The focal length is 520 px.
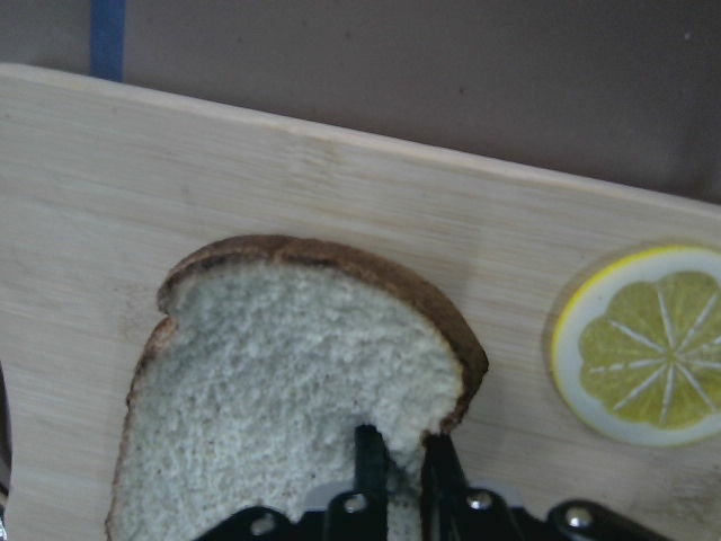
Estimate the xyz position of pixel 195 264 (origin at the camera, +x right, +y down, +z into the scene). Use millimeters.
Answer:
(-43, -1, 132)

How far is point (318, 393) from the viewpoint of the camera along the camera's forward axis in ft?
0.448

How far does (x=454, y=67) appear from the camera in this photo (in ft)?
0.446

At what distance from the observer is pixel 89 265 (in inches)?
5.97

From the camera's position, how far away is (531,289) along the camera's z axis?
0.456 feet

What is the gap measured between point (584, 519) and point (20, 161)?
16.6 cm

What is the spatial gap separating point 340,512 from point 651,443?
0.306 ft

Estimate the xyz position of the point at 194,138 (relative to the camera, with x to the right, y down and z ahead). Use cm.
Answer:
(-4.5, -3.4, 13.7)

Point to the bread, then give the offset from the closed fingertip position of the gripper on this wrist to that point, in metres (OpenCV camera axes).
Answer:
(270, 372), offset (-0.036, -0.032, -0.023)

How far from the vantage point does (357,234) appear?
0.458ft

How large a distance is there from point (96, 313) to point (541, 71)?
0.471 feet

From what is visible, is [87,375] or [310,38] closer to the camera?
[310,38]

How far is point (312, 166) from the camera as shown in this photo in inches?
5.34

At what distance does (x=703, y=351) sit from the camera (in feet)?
0.446

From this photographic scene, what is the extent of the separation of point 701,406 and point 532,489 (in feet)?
0.176

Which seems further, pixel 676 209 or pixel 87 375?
pixel 87 375

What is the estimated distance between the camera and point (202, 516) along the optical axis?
15.1 centimetres
